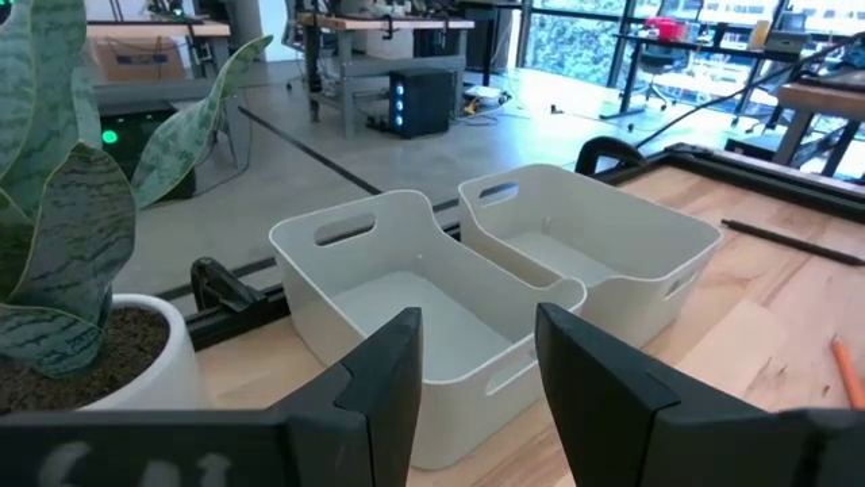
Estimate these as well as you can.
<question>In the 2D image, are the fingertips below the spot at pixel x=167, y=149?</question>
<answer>Yes.</answer>
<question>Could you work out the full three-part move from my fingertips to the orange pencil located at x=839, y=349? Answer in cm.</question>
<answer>Measured from the fingertips in the gripper frame, the orange pencil located at x=839, y=349 lies 31.9 centimeters right, 14.4 centimeters down and 21.0 centimeters forward.</answer>
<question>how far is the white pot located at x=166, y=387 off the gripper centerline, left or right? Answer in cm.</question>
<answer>For the fingers to line up with the white pot located at x=166, y=387, the hand should shift 14.0 centimeters left.</answer>
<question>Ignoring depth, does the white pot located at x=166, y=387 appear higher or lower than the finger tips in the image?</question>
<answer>In the image, the white pot located at x=166, y=387 appears lower than the finger tips.</answer>
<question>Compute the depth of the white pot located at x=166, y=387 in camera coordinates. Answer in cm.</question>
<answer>The camera sees the white pot located at x=166, y=387 at a depth of 20.7 centimeters.</answer>
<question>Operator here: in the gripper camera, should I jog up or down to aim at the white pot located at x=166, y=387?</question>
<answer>Pointing the TCP at the white pot located at x=166, y=387 means moving it in the image down.</answer>
